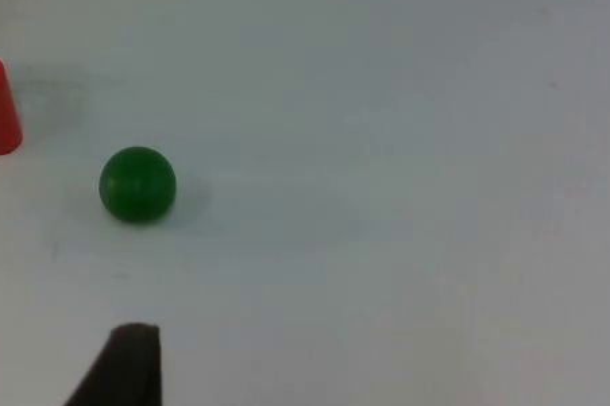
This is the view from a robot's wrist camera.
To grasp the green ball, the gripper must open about 0.043 meters.
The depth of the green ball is 0.448 meters.
